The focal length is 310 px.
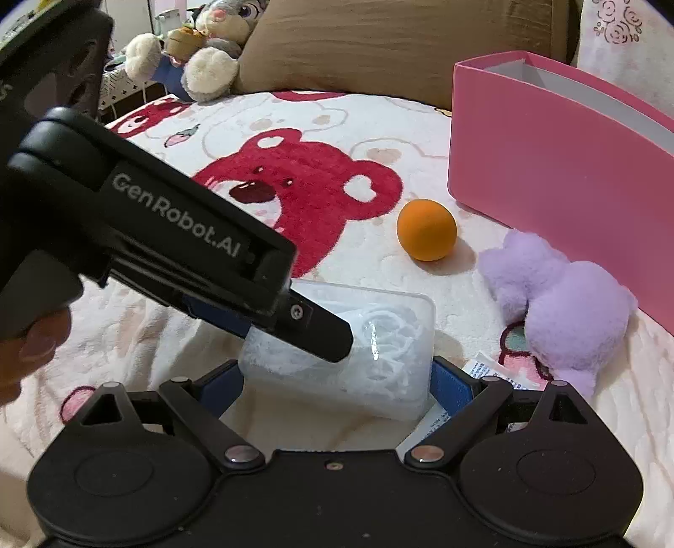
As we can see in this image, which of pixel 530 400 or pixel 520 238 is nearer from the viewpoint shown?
pixel 530 400

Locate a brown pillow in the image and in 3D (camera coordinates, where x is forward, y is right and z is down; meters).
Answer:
(379, 42), at (0.335, 0.066, -0.361)

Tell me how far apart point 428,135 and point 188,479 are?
1.187 ft

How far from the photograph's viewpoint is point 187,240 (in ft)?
0.213

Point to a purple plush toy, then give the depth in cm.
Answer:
[565,308], 12.8 cm

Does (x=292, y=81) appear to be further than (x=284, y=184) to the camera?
Yes

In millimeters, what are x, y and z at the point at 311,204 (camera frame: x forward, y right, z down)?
(254, -18, -77)

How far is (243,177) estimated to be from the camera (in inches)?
11.84

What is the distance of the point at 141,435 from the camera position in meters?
0.058

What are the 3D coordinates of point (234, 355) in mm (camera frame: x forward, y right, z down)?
(170, -56, 33)

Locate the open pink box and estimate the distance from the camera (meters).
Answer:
(560, 169), 0.144 meters

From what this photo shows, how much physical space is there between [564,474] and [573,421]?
2.9 cm

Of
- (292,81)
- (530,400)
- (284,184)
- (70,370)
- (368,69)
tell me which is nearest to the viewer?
(530,400)

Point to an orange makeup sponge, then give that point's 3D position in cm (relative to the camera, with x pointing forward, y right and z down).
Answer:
(426, 230), at (18.6, 5.8, -4.1)

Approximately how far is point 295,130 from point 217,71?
340 millimetres

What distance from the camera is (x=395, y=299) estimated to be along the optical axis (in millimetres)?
140

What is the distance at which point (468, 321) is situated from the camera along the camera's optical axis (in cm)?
17.0

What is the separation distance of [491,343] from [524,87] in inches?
5.94

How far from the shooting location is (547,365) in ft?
0.434

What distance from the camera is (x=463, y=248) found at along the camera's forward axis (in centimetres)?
20.6

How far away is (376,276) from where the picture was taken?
0.655 feet

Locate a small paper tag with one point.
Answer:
[485, 371]
